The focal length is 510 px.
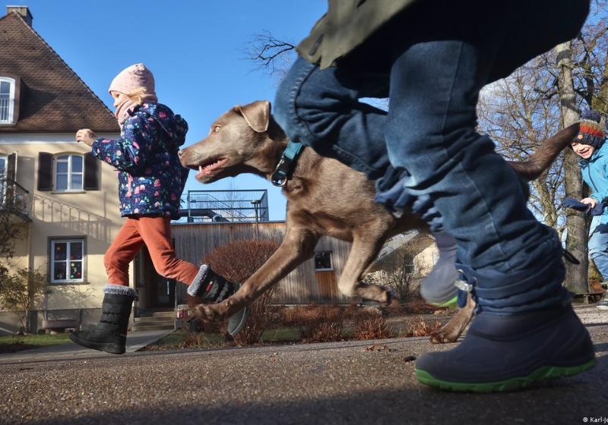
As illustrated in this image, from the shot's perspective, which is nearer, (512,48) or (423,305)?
(512,48)

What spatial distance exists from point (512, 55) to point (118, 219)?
1847 cm

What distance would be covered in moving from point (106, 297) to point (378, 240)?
6.86ft

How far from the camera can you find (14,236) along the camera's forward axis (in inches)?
706

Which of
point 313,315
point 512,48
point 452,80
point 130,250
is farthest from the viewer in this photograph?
point 313,315

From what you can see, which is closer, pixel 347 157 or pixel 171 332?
pixel 347 157

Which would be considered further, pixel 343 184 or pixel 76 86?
pixel 76 86

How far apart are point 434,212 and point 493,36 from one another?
0.52 m

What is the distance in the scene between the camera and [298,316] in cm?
1032

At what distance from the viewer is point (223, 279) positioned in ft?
11.7

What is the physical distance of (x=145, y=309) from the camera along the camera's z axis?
1973 centimetres

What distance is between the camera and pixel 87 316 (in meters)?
17.5

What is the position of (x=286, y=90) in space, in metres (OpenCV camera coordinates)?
(-0.06, -0.42, 1.73)

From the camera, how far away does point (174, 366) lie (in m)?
2.33

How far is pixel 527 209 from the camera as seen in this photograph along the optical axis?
136 cm

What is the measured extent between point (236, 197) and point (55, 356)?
1556 cm

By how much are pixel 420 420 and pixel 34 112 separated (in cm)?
2073

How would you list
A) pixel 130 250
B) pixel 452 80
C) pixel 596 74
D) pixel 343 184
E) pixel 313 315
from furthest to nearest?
pixel 596 74 → pixel 313 315 → pixel 130 250 → pixel 343 184 → pixel 452 80

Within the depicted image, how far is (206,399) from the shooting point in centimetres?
141

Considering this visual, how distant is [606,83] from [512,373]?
649 inches

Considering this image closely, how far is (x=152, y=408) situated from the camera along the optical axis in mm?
1340

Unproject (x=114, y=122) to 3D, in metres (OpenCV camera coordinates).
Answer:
(-6.82, -3.24, 18.30)

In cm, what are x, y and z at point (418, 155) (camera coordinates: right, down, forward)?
(31, -16, 138)
